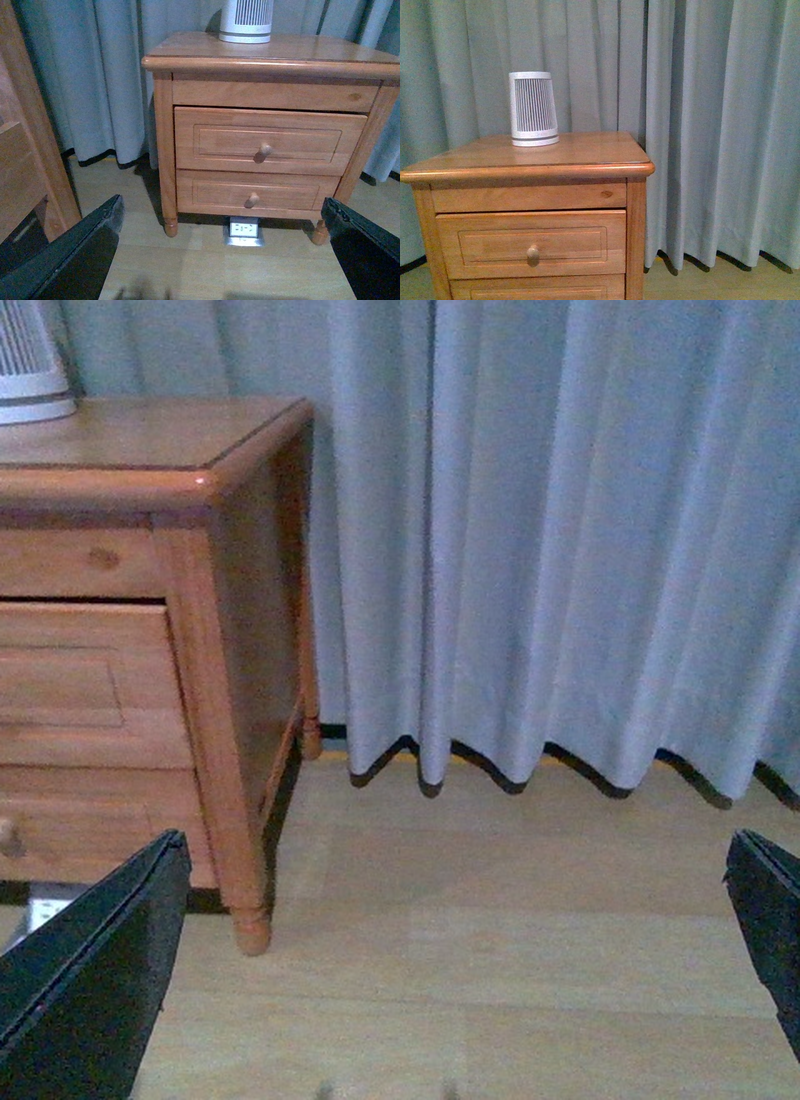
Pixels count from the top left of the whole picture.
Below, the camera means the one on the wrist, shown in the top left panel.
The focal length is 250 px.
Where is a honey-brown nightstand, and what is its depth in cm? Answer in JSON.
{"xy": [164, 125], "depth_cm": 46.6}
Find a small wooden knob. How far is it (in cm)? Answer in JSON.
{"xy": [263, 152], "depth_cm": 48.4}
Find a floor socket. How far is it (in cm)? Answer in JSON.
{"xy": [244, 230], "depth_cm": 69.9}
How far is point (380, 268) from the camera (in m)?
0.07
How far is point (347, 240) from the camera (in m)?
0.09
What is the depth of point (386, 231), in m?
0.08
